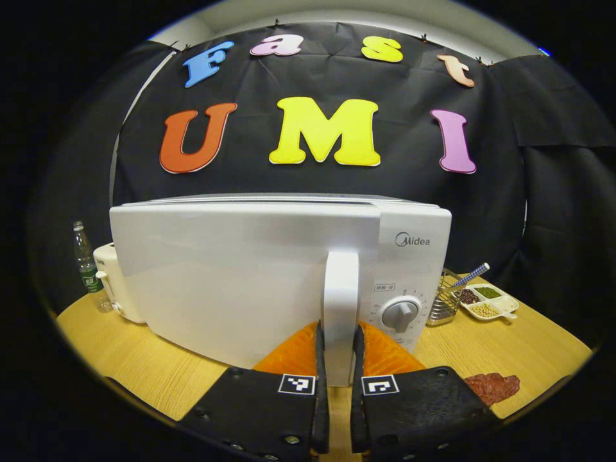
Q: Give the range difference of the surface at (356,151) relative to the surface at (346,353). Use mm. No need to be exact.
A: 468 millimeters.
Q: Which of the two, the surface at (223,172) or the surface at (414,295), is further from the camera?
A: The surface at (223,172).
Q: From where this photo was taken, how far away is the surface at (239,350) (mm)? No need to be exact.
A: 171 millimeters.
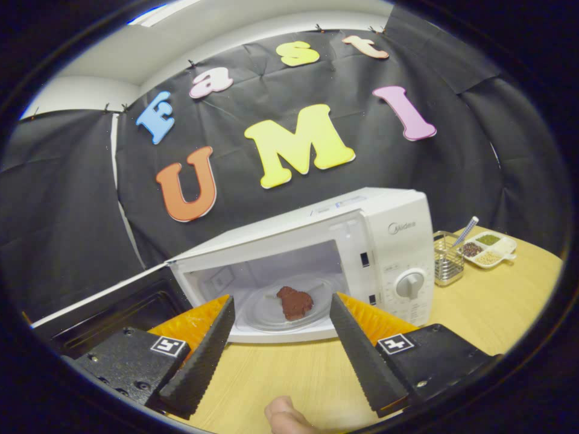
Q: Give the range difference of the food at (295,302) relative to the surface at (284,331). Use mm. No need to be exact.
A: 79 millimeters.
Q: Which of the two, the surface at (244,101) or the surface at (284,278), is further from the camera?
A: The surface at (244,101).
Q: From where this photo was taken, how far away is the surface at (252,304) (mm)? No need to be exact.
A: 436 millimeters.
